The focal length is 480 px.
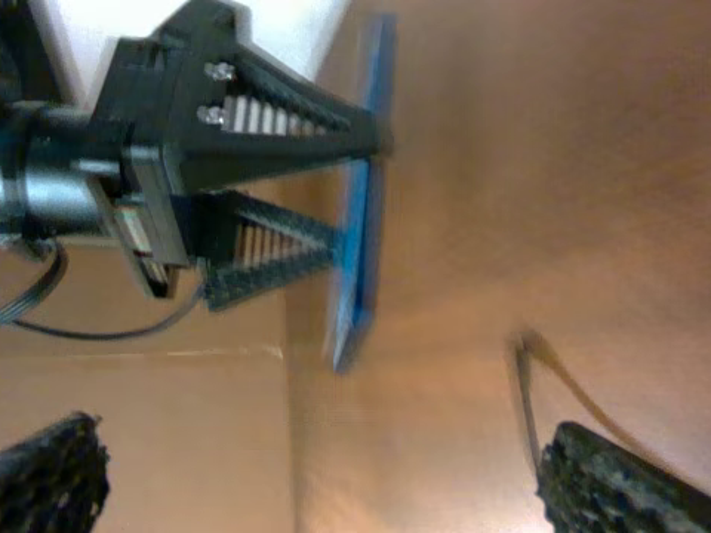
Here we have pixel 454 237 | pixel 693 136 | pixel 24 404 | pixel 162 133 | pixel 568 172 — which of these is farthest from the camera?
pixel 24 404

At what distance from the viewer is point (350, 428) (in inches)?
22.63

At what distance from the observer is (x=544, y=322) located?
28.4 cm

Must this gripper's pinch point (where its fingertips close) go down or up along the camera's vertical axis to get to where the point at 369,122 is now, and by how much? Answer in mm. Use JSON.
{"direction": "up", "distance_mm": 88}

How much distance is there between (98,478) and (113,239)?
11.2cm

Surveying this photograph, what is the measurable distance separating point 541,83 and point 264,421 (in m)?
0.79

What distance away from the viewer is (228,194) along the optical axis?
24.5cm

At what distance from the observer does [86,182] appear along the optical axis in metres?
0.15

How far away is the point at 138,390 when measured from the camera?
837 mm

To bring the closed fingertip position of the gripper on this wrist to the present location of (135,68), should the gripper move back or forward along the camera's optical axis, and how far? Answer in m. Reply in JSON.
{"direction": "forward", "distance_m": 0.066}

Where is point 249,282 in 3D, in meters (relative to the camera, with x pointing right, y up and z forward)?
(-0.052, -0.008, 0.234)

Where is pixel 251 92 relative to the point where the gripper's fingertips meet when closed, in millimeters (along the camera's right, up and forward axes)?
(-32, 97, 76)

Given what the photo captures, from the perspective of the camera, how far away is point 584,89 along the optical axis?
0.26 metres

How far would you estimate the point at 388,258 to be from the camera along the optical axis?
47.5 centimetres

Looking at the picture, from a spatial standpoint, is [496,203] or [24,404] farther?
[24,404]

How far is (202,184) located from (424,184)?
0.28m

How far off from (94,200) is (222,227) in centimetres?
7.9

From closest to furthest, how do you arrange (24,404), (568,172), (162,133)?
(162,133), (568,172), (24,404)

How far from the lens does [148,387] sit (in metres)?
0.84

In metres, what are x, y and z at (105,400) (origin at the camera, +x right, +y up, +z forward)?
(-0.436, -0.235, 0.815)

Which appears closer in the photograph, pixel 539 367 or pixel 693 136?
pixel 693 136

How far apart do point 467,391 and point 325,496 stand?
41.2 cm

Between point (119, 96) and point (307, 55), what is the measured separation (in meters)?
0.63

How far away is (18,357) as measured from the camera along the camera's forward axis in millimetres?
784

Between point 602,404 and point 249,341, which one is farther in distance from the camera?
point 249,341

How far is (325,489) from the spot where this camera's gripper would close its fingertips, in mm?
641

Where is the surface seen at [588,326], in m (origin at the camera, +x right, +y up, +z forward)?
(0.120, -0.031, 0.255)
